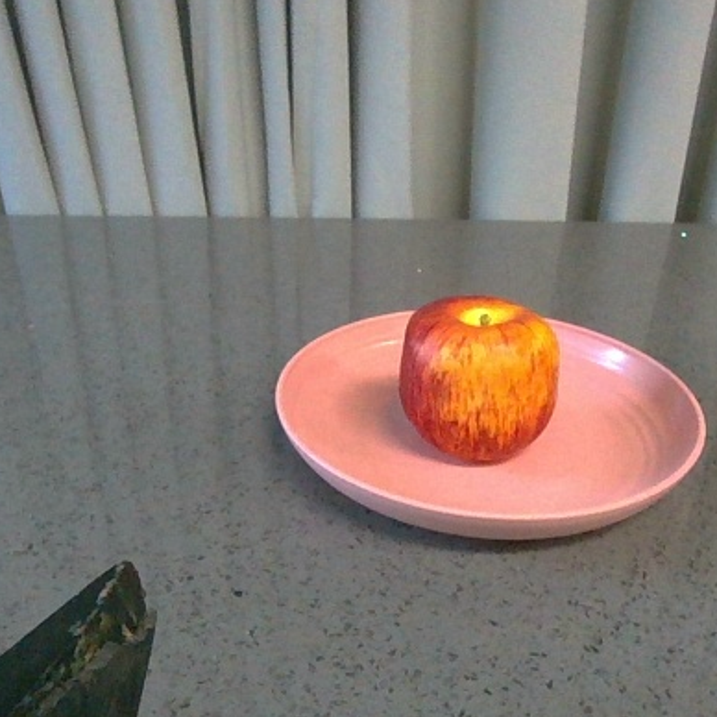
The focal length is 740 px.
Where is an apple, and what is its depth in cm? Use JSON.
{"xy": [479, 377], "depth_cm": 29.7}
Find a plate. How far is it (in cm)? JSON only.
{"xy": [618, 442], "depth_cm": 34.8}
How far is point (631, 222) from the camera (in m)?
0.711
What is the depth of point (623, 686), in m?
0.233
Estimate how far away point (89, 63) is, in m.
0.633
